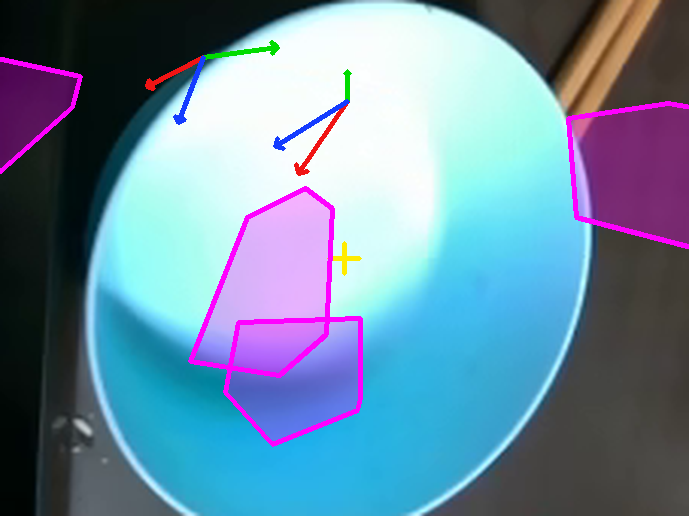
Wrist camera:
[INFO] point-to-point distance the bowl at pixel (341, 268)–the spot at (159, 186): 55 millimetres
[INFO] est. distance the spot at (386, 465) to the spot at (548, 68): 117 millimetres
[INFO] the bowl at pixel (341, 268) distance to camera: 257 millimetres
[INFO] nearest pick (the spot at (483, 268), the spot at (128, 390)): the spot at (128, 390)
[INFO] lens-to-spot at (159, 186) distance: 226 millimetres
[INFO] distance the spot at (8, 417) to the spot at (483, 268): 121 millimetres
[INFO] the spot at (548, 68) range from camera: 277 millimetres
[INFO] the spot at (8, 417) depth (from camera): 215 millimetres
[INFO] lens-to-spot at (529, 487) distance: 319 millimetres
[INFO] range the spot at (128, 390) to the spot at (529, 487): 151 millimetres
